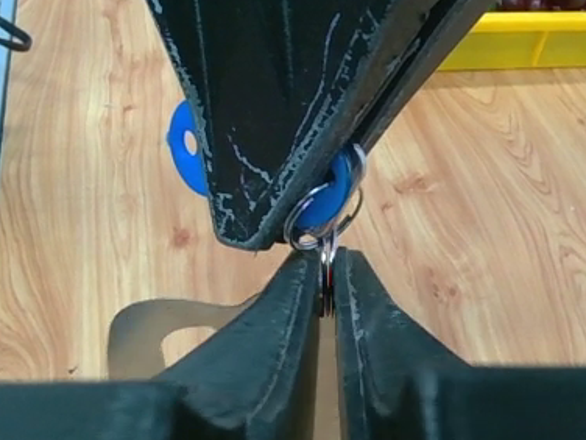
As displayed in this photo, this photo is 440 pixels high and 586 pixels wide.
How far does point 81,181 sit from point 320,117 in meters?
0.384

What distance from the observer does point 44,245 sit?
429mm

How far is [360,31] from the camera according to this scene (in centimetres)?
9.4

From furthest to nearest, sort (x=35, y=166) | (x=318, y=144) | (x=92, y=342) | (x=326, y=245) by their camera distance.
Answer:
(x=35, y=166) → (x=92, y=342) → (x=326, y=245) → (x=318, y=144)

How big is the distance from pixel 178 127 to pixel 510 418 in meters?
0.124

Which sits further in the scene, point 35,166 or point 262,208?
point 35,166

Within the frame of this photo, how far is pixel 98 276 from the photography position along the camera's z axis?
41.7 cm

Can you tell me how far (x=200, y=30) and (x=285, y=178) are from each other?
3.1 centimetres

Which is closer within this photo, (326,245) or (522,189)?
(326,245)

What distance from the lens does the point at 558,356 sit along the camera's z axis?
0.401 meters

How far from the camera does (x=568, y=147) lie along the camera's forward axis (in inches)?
20.48

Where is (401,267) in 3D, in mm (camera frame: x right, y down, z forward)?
(72, 31, 436)

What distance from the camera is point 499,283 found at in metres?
0.433

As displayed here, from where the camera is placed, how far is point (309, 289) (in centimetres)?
12.1

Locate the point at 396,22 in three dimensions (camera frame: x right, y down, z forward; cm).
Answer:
(1.5, -2.8, 9.3)

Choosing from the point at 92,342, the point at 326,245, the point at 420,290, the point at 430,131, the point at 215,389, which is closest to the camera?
the point at 215,389

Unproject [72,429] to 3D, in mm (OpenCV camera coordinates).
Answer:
(-11, 10, 34)

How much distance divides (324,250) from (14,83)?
456mm

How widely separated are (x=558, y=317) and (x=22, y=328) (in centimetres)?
32.4

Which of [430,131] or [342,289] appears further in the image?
[430,131]

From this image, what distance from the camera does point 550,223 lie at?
0.469 meters

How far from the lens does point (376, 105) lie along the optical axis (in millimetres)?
112
